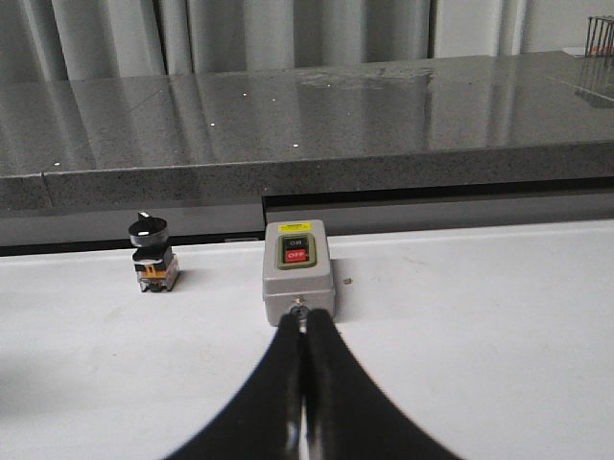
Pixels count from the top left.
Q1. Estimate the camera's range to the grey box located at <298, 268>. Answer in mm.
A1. About 385 mm.

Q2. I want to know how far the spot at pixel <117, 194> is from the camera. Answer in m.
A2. About 0.499 m.

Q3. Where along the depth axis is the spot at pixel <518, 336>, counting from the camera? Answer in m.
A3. About 0.368 m.

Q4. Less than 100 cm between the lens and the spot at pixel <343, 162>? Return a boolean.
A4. True

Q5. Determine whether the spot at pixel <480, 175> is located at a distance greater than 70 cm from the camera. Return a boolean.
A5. False

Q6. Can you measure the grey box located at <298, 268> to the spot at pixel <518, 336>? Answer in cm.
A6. About 17.8 cm.

